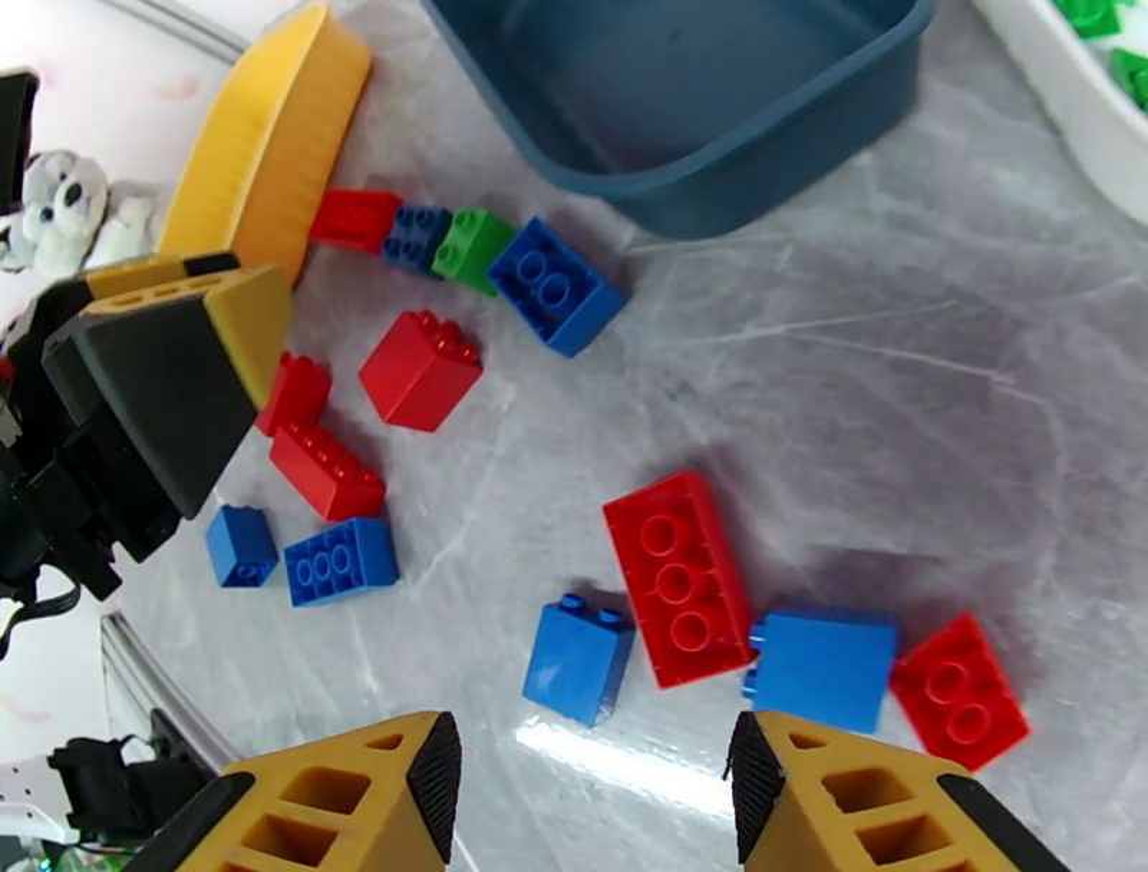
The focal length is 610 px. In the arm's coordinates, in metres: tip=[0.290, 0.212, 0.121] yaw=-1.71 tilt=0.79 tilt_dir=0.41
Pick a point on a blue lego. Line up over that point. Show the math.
Blue lego: at (580, 660)
Going straight down, the gripper lands at: (743, 649)
Gap right in the picture ≈ -0.060 m
Gap up in the picture ≈ -0.007 m
Picture right, in the arm's axes = (cos(yaw), sin(yaw)) = (cos(-1.71), sin(-1.71)) = (-0.139, -0.990)
Picture up, in the arm's axes = (-sin(yaw), cos(yaw)) = (0.990, -0.139)
Move = gap right * picture right + gap up * picture up = -0.060 * (-0.139, -0.990) + (-0.007) * (0.990, -0.139) = (0.001, 0.060) m
Target = tip + move = (0.290, 0.212) + (0.001, 0.060) = (0.291, 0.272) m
Distance to move = sqrt(0.001^2 + 0.060^2) = 0.060 m
Lined up already (within 0.02 m)? 0.060 >= 0.02, so no
